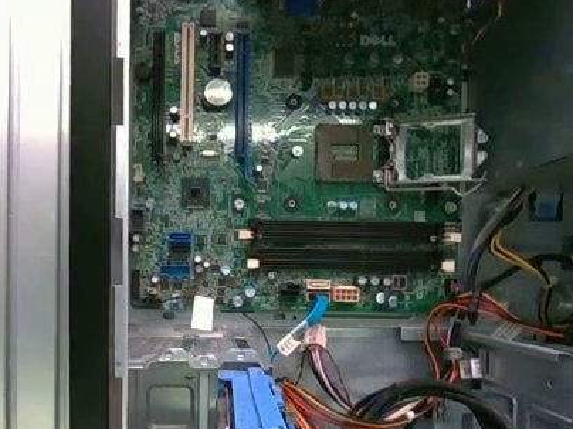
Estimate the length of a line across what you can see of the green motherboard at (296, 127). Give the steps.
True size ≈ 21.6 cm
Edge pixels: (292, 309), (299, 17)
Apparent size = √((299 − 292)² + (309 − 17)²) = 292 px
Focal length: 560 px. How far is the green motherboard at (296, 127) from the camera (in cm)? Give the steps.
Distance from the camera = focal length × true size ÷ apparent size = 560 × 21.6 ÷ 292 = 41.4 cm
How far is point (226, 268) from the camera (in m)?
0.41
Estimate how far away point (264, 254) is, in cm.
41.3
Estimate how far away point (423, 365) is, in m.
0.43
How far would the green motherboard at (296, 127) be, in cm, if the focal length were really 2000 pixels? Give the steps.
Distance from the camera = focal length × true size ÷ apparent size = 2000 × 21.6 ÷ 292 = 147.9 cm
